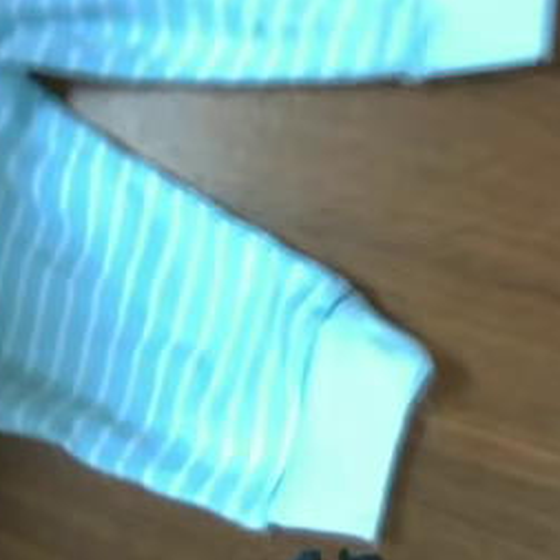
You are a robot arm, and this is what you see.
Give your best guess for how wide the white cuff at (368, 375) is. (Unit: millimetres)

Probably around 31 mm.

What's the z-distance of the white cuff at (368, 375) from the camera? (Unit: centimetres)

It's about 20.9 cm away.

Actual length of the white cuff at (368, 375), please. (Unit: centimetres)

Best guess, 6.9 cm.

